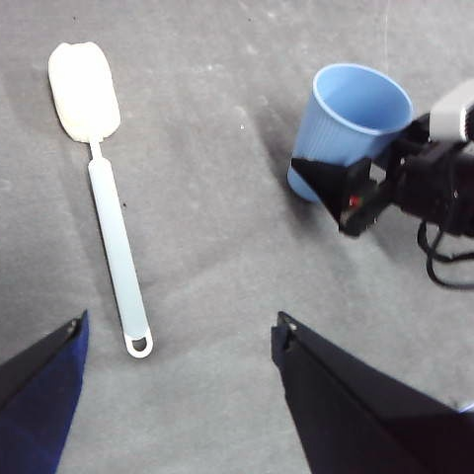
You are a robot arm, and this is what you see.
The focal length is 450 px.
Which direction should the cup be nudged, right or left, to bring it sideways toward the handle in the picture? Left
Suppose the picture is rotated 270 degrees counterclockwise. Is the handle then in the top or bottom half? Top
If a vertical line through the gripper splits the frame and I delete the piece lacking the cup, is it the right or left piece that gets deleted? Left
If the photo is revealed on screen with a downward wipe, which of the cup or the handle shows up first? The cup
